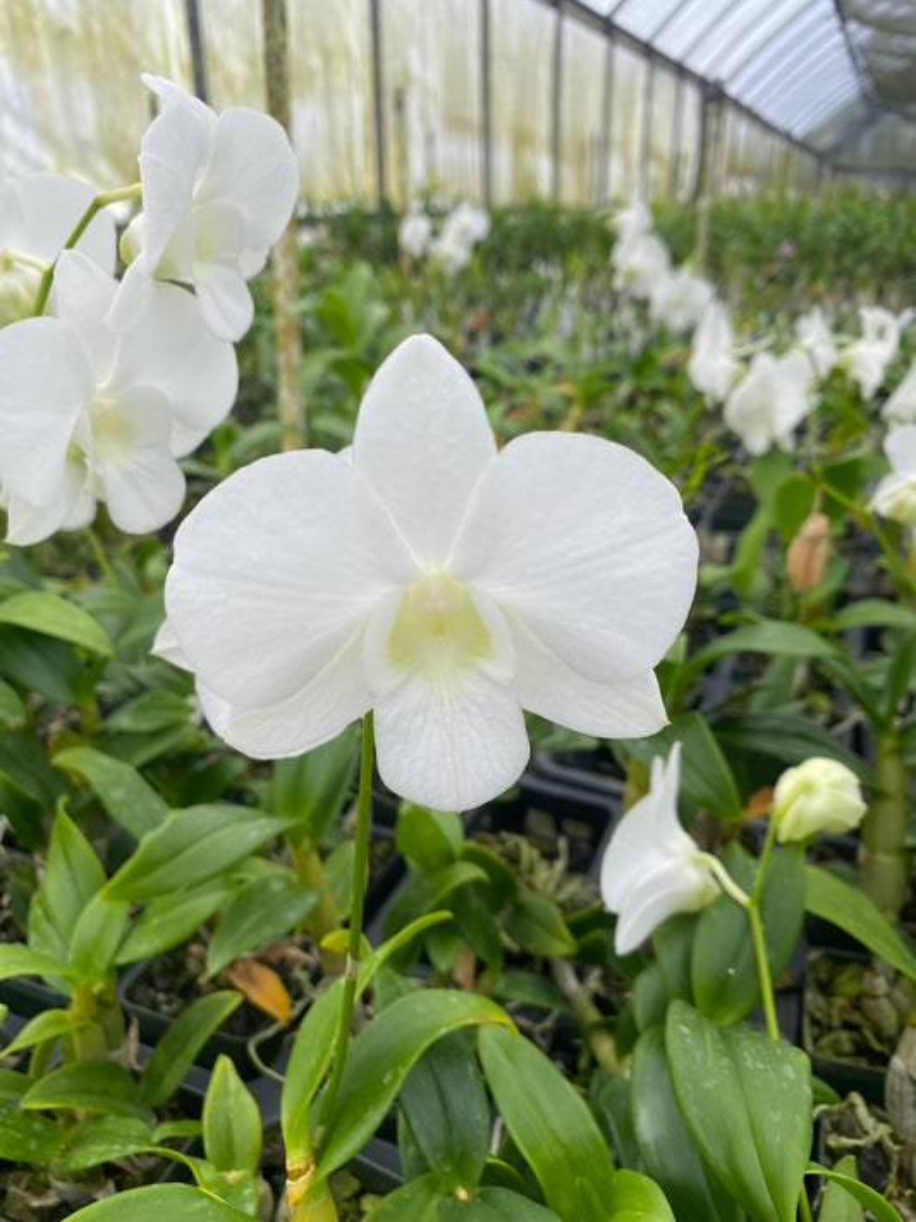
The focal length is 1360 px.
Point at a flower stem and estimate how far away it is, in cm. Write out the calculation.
Pixel: (356, 920)
Endpoints: (318, 1143), (370, 710)
Size in pixels = sqrt((370 - 318)**2 + (1143 - 710)**2) = 436 px
True size ~ 6.2 cm
Distance = focal length * true size / size in pixels = 1360 * 6.2 / 436 = 19.3 cm
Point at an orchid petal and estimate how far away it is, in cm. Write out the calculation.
Pixel: (279, 574)
Endpoints: (203, 681), (354, 471)
Size in pixels = sqrt((354 - 203)**2 + (681 - 471)**2) = 259 px
True size ~ 3.3 cm
Distance = focal length * true size / size in pixels = 1360 * 3.3 / 259 = 17.3 cm
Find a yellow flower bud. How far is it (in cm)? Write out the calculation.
Pixel: (817, 800)
Endpoints: (774, 815), (858, 784)
Size in pixels = sqrt((858 - 774)**2 + (815 - 784)**2) = 90 px
True size ~ 1.8 cm
Distance = focal length * true size / size in pixels = 1360 * 1.8 / 90 = 27.2 cm
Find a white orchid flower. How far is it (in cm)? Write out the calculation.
Pixel: (432, 588)
Endpoints: (169, 609), (695, 568)
Size in pixels = sqrt((695 - 169)**2 + (609 - 568)**2) = 528 px
True size ~ 6.9 cm
Distance = focal length * true size / size in pixels = 1360 * 6.9 / 528 = 17.8 cm
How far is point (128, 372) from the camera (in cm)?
23.1
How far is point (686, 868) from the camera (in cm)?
26.8
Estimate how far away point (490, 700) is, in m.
0.18
